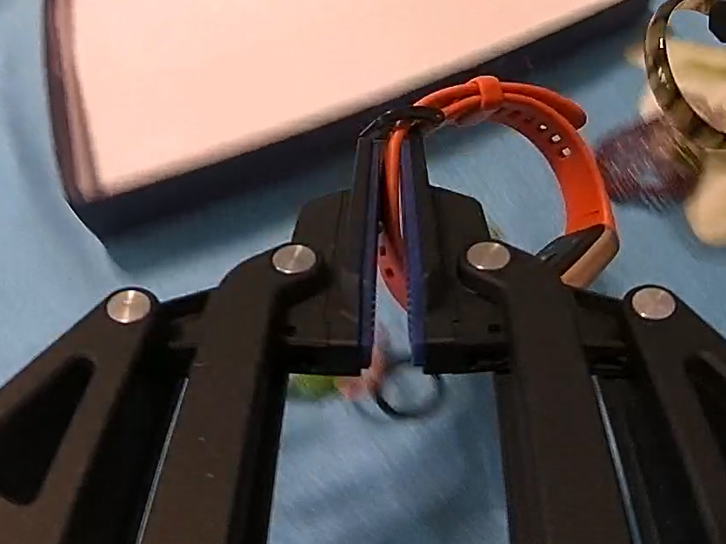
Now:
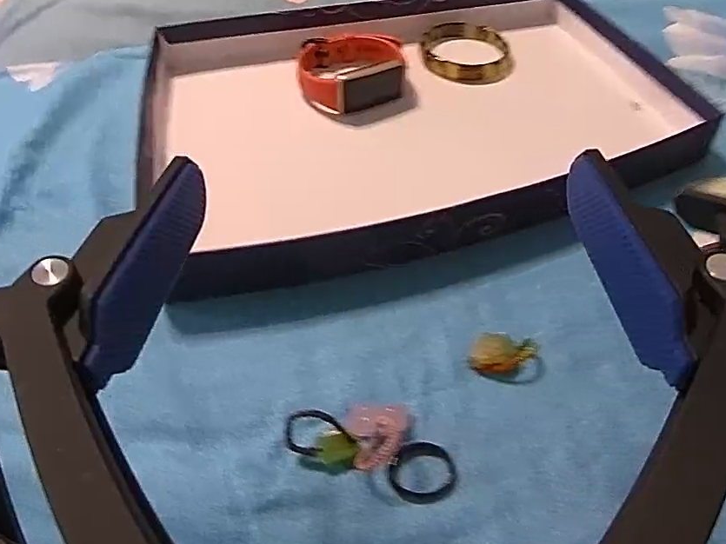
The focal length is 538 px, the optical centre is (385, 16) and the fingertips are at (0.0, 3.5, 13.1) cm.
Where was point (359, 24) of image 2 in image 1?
out of view
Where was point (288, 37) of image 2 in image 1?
out of view
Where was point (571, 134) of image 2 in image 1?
out of view
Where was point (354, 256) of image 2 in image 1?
[288, 162]
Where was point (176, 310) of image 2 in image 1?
[114, 244]
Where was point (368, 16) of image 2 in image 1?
out of view
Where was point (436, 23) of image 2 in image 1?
out of view
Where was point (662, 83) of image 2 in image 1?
out of view
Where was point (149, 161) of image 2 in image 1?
[59, 80]
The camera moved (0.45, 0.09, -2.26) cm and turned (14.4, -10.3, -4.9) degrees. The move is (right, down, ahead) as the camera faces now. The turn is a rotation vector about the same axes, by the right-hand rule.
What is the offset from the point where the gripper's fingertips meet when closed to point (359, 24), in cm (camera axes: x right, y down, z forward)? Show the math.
Same point in image 1: out of view, so can't triangulate
Depth ≈ 36.4 cm
Right of the camera = (x - centre x) × depth / focal length = (359 - 385) × 36.4 / 538 = -1.8 cm
Down from the camera = (y - centre y) × depth / focal length = (24 - 16) × 36.4 / 538 = 0.5 cm
Offset = (right, down, depth) - fingertips = (-1.8, 0.5, 36.4) - (0.0, 3.5, 13.1) = (-1.8, -3.0, 23.3) cm
Between the fingers? no
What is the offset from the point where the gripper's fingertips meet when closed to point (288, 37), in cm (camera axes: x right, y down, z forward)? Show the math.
Same point in image 1: out of view, so can't triangulate
Depth ≈ 35.0 cm
Right of the camera = (x - centre x) × depth / focal length = (288 - 385) × 35.0 / 538 = -6.3 cm
Down from the camera = (y - centre y) × depth / focal length = (37 - 16) × 35.0 / 538 = 1.4 cm
Offset = (right, down, depth) - fingertips = (-6.3, 1.4, 35.0) - (0.0, 3.5, 13.1) = (-6.3, -2.1, 21.9) cm
Between the fingers? no
